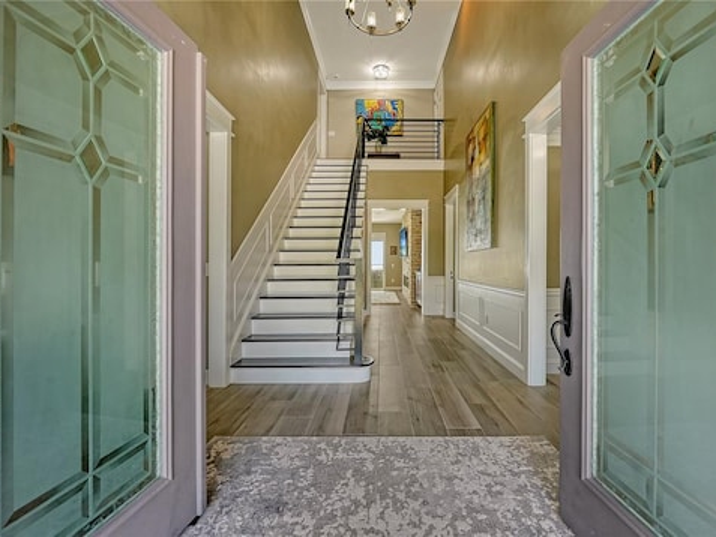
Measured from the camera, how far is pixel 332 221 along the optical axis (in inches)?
232

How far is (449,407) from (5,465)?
7.84ft

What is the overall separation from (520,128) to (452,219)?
12.6ft

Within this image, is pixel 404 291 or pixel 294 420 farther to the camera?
pixel 404 291

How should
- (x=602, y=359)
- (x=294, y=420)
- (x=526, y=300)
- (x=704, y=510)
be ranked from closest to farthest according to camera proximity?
(x=704, y=510) < (x=602, y=359) < (x=294, y=420) < (x=526, y=300)

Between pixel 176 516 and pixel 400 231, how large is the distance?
50.1 feet

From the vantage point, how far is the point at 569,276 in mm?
1406

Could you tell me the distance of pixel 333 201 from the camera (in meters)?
6.46

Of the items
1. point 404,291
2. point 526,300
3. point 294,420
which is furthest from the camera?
point 404,291

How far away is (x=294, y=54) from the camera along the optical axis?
5998mm

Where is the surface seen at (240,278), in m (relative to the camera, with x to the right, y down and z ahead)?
(-1.07, 0.09, 3.65)

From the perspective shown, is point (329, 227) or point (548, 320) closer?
point (548, 320)

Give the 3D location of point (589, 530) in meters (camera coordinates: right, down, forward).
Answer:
(0.79, 0.89, 1.30)

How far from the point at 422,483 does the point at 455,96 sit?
21.4 ft

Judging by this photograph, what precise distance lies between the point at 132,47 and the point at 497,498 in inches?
86.2

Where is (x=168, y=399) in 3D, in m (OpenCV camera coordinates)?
(-0.65, 0.46, 1.39)

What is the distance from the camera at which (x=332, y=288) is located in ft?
14.4

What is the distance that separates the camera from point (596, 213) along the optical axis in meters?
1.33

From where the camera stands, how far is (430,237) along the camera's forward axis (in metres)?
7.63

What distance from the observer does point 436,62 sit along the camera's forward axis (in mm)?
8254

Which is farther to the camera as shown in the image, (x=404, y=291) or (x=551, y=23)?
(x=404, y=291)

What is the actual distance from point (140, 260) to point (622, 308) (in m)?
1.60

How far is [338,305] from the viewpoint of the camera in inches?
151
